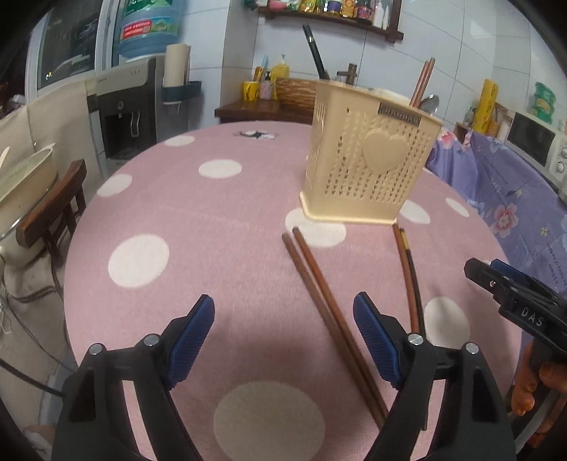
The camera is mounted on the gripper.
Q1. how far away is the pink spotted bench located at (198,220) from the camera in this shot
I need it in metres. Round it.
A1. roughly 0.23m

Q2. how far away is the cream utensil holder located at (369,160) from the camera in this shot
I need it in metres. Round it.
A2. roughly 0.20m

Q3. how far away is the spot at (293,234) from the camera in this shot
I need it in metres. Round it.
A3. roughly 0.23m

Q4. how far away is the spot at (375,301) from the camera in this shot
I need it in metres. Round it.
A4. roughly 0.18m

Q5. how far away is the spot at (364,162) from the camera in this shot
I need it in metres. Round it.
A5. roughly 0.20m

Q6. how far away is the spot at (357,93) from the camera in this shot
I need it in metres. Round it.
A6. roughly 0.15m

